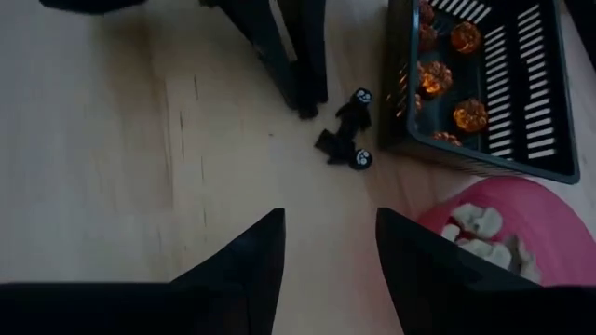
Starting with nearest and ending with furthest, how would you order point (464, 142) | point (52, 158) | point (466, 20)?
point (52, 158), point (464, 142), point (466, 20)

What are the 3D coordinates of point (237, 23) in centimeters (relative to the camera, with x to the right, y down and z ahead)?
(-3.1, -7.2, 14.8)

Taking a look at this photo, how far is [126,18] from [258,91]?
8.5cm

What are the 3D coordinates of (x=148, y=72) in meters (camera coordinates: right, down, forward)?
(-0.085, -0.055, 0.168)

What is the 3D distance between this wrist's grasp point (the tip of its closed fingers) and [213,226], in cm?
7.6

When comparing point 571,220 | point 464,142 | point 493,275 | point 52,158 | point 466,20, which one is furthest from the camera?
point 466,20

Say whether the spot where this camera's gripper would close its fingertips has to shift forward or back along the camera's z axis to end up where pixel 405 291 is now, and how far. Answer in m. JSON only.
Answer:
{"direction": "back", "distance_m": 0.027}

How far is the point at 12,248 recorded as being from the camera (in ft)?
0.433

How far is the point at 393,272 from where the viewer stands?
0.294 ft

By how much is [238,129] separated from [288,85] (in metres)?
0.038

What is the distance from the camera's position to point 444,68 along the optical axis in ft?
0.727

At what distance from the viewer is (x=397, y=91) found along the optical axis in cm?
18.3

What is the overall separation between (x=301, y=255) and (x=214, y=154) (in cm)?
7.4

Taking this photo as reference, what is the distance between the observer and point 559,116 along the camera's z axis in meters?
0.189

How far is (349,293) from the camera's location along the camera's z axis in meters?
0.170

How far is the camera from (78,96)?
0.508 ft

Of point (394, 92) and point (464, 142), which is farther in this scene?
point (464, 142)

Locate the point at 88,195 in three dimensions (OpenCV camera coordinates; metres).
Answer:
(-0.103, 0.013, 0.145)

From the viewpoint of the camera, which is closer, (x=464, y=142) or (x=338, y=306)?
(x=338, y=306)

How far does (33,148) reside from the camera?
144 millimetres

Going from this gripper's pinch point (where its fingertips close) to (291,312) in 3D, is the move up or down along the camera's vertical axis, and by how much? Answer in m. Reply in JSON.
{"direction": "down", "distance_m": 0.057}

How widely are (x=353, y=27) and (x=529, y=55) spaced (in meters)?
0.127

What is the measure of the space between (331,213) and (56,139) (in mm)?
148

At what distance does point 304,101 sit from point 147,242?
11.4 cm

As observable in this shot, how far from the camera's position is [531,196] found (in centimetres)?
18.5

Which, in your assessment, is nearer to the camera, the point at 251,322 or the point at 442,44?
the point at 251,322

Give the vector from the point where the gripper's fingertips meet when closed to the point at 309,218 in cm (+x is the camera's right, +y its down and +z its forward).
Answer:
(-0.5, 0.9, 6.5)
